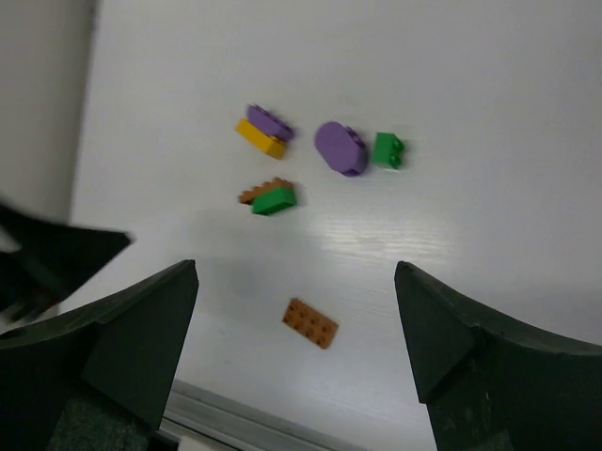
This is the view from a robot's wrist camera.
Q1. Could you estimate how far the green brick at pixel (278, 199) is from the fingertips of the gripper? [centimetres] No need to be exact.
A1. 29

Q2. if the hand moves 60 cm straight ahead, does it still fall short of the yellow brick at pixel (273, 146)
Return a boolean.
A2. False

Q3. Determine if the purple plastic brick at pixel (340, 145) is positioned left of the end effector. Return a boolean.
A3. False

Q4. How should I move, left or right, to get my gripper in line with the yellow brick at pixel (273, 146)?
A4. left

Q5. How far in front of the tool tip does the purple plastic brick at pixel (340, 145) sit along the gripper's axis, ignoring sideways offset? [centimetres] No need to be exact.
A5. 24

